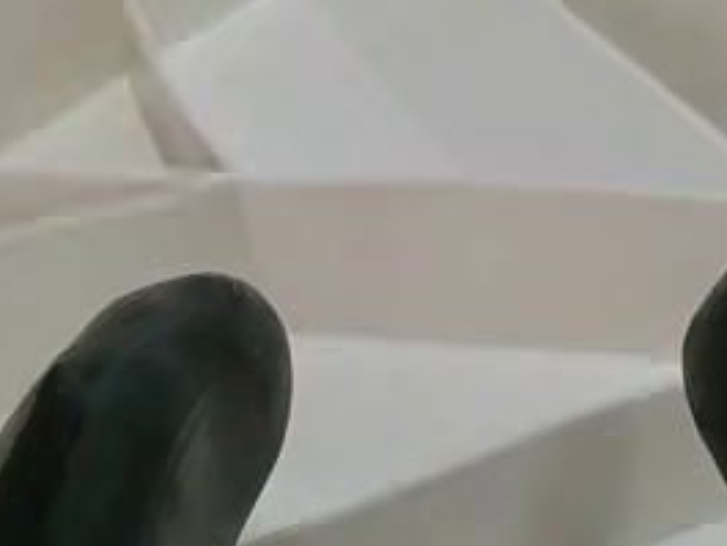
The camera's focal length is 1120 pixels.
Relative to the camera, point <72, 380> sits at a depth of 0.074 m.
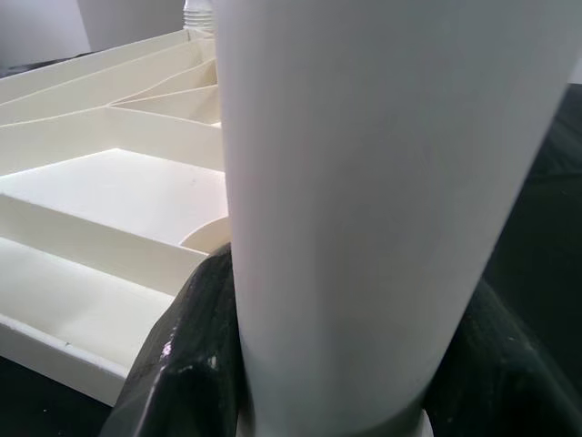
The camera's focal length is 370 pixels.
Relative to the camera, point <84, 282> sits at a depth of 0.165 m.
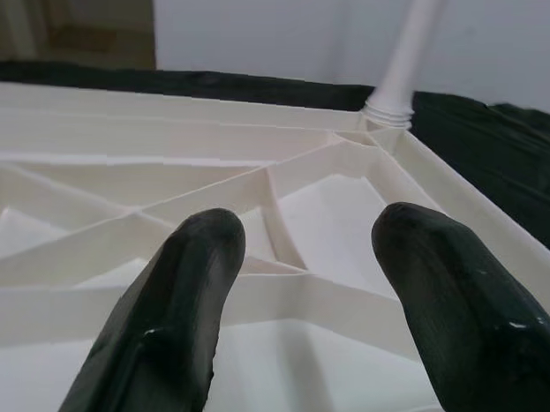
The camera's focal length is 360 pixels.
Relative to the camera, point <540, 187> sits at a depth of 0.342 m.
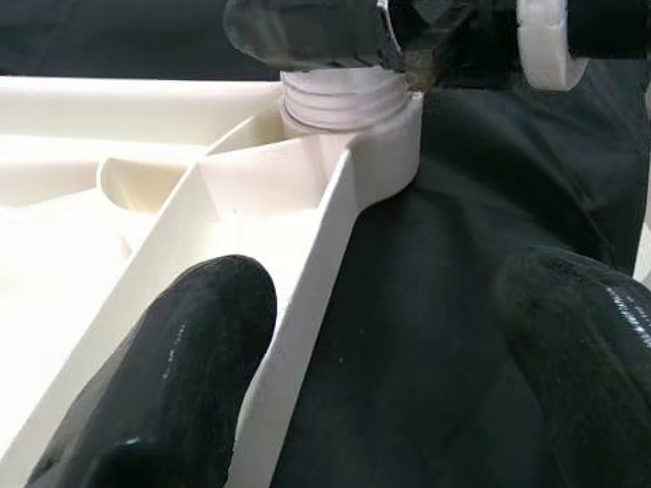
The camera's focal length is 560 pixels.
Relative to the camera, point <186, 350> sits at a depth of 0.068 m.
